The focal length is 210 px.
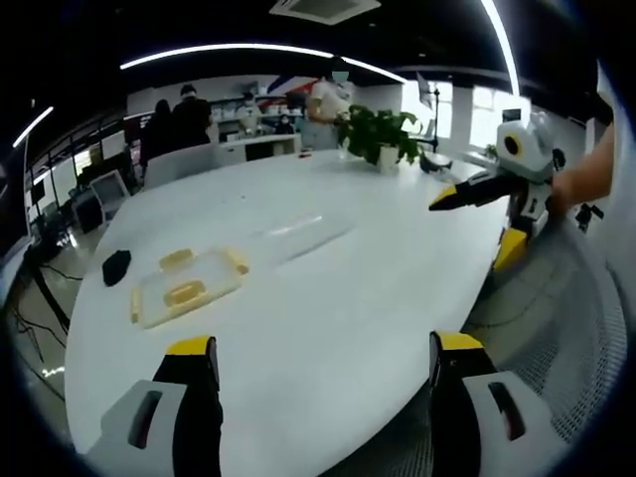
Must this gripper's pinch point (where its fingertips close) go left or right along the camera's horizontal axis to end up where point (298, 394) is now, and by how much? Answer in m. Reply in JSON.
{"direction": "left", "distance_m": 0.020}

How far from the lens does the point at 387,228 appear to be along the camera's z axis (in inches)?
16.32

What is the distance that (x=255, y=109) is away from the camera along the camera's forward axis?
4.222m

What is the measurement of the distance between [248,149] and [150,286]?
3.125 metres

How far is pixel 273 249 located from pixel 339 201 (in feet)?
0.830

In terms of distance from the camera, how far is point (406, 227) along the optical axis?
42.1cm

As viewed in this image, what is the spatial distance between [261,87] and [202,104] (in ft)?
11.083

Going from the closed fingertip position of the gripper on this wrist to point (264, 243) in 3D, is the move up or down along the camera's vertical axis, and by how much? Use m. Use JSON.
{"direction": "up", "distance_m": 0.042}

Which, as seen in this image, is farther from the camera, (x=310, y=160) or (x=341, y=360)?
(x=310, y=160)

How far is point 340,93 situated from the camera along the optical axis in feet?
4.496

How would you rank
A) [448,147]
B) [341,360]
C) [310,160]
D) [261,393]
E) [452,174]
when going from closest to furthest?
[261,393] → [341,360] → [452,174] → [310,160] → [448,147]

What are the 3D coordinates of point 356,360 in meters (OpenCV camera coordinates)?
(0.032, 0.120, 0.183)

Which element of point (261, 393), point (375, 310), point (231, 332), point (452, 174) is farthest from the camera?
point (452, 174)

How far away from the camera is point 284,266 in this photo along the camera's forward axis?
311 millimetres

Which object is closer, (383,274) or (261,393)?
(261,393)

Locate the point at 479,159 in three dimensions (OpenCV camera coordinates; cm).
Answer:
(332.0, -169.6, 334.3)

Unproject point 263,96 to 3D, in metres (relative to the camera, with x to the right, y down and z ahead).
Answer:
(-1.483, -3.532, 4.222)

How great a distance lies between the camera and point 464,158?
157.41 inches

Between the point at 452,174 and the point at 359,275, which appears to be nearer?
the point at 359,275

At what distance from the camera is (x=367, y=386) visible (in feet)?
0.518

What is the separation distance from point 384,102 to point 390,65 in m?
1.243

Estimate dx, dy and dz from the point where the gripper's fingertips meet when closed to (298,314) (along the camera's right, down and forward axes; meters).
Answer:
(-0.027, 0.038, 0.111)

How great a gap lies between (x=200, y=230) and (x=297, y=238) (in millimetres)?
229

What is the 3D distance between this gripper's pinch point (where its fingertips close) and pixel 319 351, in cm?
9.4

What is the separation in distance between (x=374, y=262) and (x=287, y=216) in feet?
0.748

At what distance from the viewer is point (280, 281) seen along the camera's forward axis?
0.284m

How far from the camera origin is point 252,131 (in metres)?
4.073
